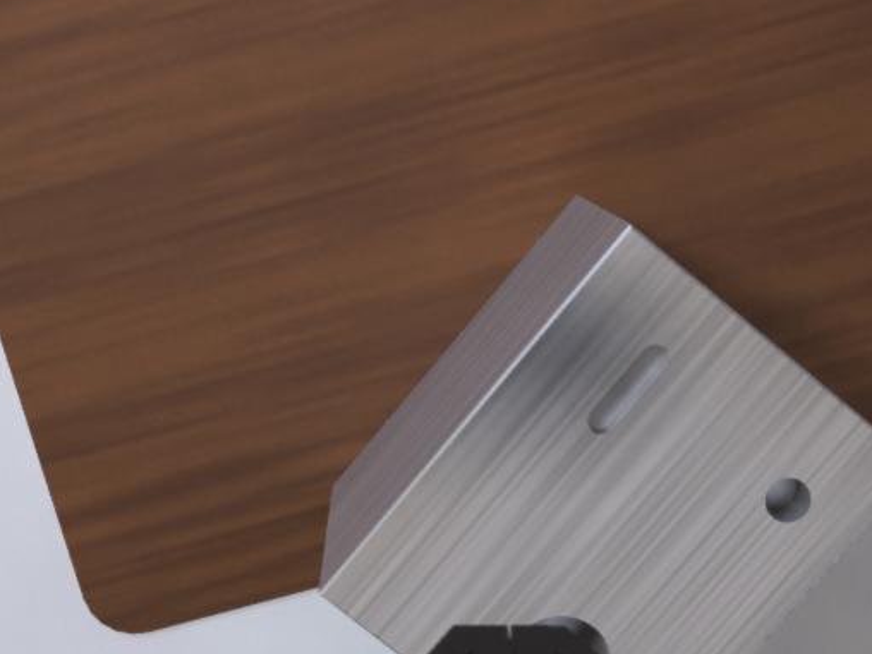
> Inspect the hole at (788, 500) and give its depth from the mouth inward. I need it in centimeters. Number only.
0.7
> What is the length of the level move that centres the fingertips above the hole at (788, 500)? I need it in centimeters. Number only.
5.3
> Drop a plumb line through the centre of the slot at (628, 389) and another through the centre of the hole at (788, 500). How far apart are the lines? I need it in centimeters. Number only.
3.1
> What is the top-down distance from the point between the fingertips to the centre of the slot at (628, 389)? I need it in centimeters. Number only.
2.6
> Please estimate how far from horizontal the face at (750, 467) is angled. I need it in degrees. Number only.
0
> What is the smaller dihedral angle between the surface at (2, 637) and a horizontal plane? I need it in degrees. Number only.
0
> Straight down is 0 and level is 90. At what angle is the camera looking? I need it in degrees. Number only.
11
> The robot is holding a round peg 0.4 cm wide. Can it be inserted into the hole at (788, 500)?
Yes
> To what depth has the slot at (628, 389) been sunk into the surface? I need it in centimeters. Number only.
0.3
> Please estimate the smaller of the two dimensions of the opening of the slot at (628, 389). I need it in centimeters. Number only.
0.4
